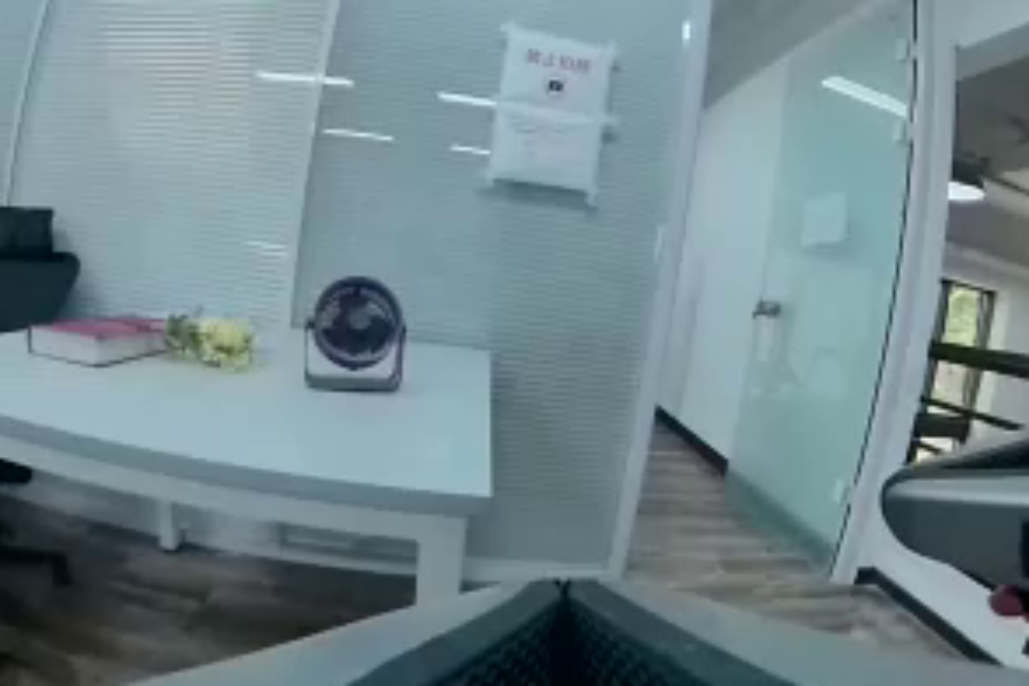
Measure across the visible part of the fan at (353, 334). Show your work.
Physical span ≈ 16.8 cm
Endpoints: (306, 334), (404, 334)
Apparent span = 404 - 306 = 98 px
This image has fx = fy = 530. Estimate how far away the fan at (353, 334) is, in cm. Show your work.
Distance = focal length * physical span / apparent span = 530 * 16.8 / 98 = 90.9 cm
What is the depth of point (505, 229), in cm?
155.2
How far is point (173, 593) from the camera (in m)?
1.247
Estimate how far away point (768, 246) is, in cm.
265.5
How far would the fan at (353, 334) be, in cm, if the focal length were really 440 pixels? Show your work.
Distance = focal length * physical span / apparent span = 440 * 16.8 / 98 = 75.4 cm
